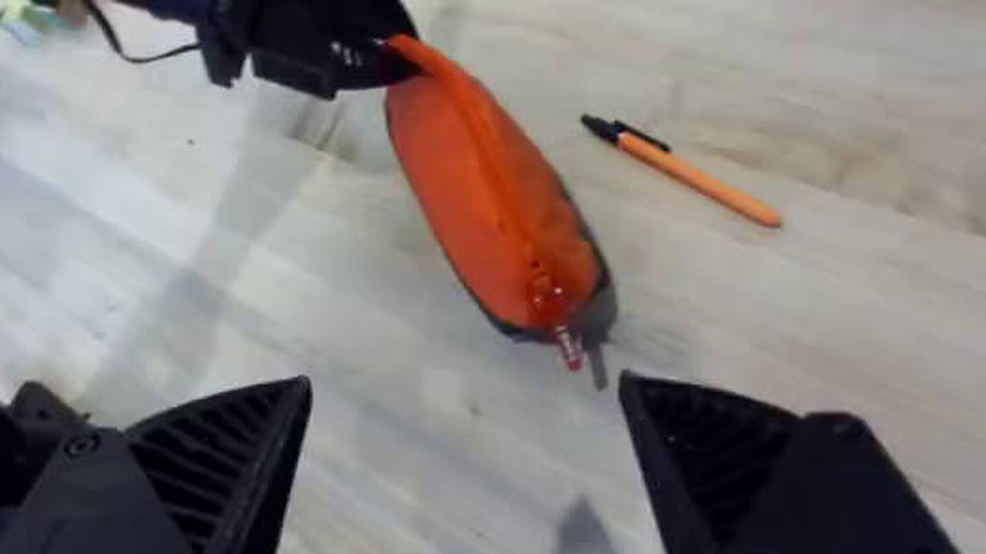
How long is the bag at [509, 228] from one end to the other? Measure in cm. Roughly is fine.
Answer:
about 22 centimeters
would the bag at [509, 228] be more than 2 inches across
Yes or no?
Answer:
yes
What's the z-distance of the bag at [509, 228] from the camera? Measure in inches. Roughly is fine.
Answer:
about 14 inches
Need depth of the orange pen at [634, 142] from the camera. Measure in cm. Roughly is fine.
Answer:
about 44 centimeters
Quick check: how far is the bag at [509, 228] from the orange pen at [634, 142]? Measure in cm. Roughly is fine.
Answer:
about 14 centimeters
